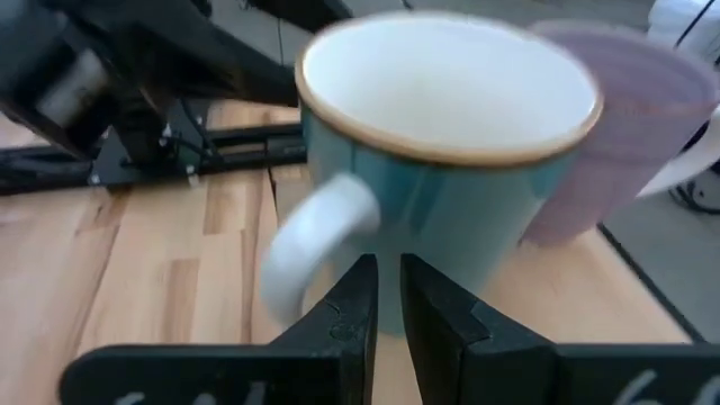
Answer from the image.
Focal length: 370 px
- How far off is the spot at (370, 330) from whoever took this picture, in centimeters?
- 7.4 cm
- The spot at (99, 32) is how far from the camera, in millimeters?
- 129 mm
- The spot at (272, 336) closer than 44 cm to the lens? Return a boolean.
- true
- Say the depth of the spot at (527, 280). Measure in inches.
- 7.8 in
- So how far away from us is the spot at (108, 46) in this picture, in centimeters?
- 13.5 cm
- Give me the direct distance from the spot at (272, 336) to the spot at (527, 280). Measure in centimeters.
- 22.2 cm
